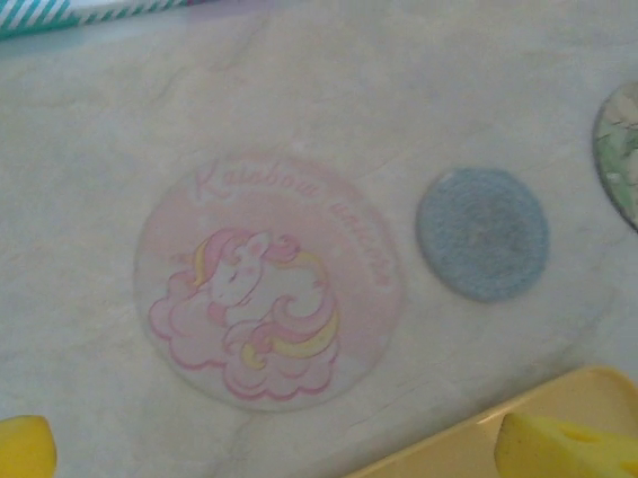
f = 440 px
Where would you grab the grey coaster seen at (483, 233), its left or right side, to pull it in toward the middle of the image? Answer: Left
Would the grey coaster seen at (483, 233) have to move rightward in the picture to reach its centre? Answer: No
